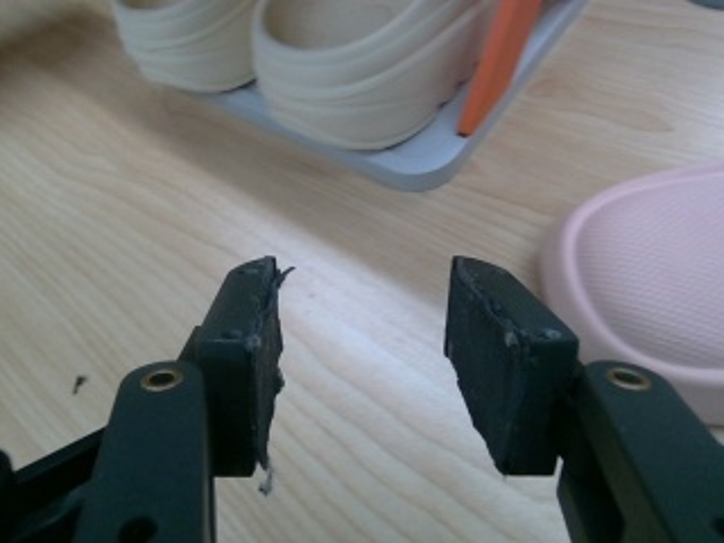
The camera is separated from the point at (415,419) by 7.1 in.
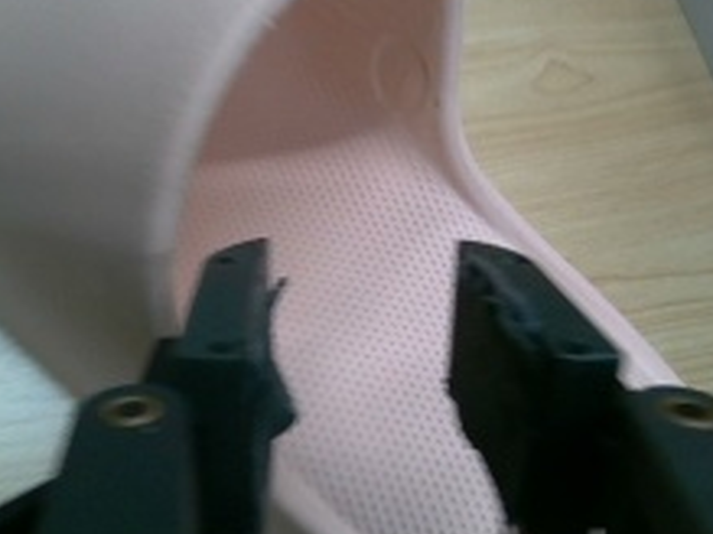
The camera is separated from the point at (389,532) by 5.6 in.
